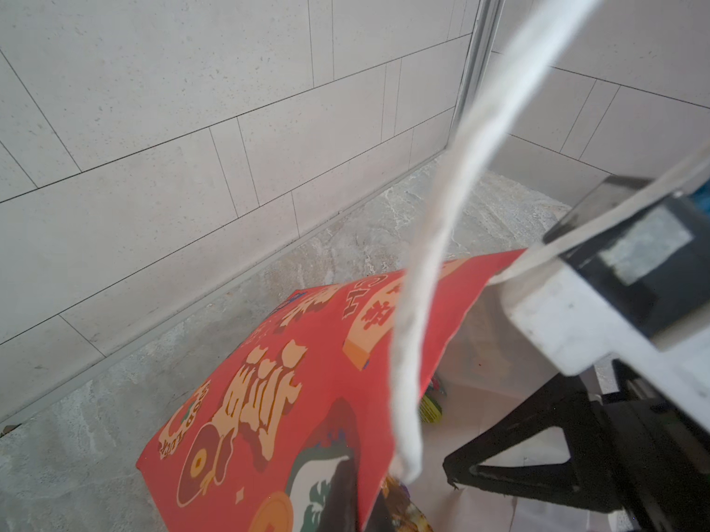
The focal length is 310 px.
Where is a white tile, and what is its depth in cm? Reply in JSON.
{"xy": [22, 259], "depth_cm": 31.5}
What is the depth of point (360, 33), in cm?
44.8
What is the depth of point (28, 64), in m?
0.257
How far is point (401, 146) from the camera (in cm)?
64.9
